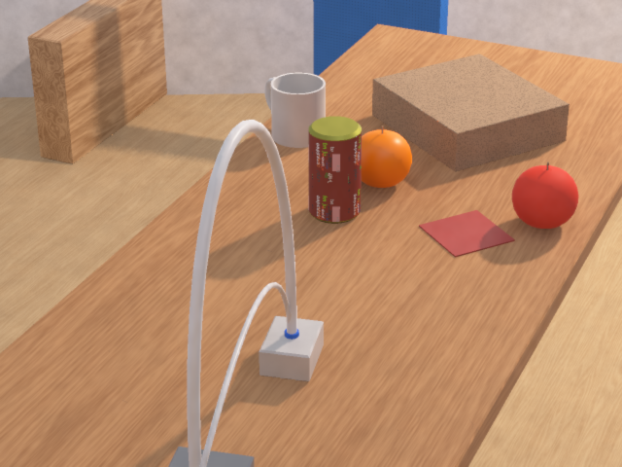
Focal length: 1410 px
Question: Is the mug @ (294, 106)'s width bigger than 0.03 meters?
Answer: Yes

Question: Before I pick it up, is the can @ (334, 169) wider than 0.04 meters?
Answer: Yes

